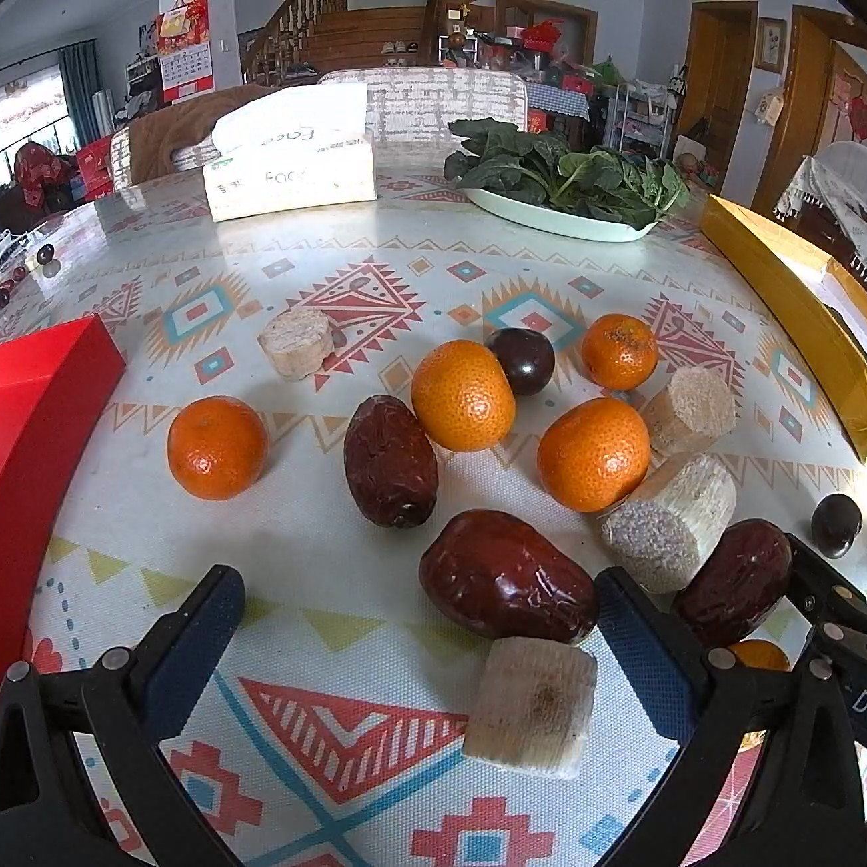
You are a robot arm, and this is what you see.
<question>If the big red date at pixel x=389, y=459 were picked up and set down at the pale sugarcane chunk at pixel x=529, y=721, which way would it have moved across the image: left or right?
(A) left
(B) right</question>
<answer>B</answer>
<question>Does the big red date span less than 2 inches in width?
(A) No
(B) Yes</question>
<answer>B</answer>
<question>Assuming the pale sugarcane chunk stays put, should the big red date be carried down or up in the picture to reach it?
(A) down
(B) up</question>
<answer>A</answer>
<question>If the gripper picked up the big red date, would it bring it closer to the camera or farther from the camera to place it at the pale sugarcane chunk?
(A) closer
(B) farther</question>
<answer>A</answer>
